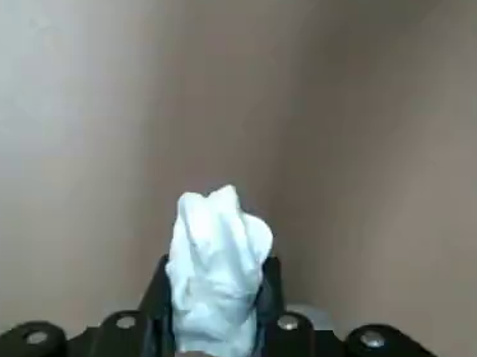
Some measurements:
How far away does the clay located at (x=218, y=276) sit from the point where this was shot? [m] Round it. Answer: 0.14 meters
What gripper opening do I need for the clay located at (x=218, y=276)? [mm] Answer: 27 millimeters
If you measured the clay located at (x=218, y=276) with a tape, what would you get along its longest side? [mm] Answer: 48 millimeters
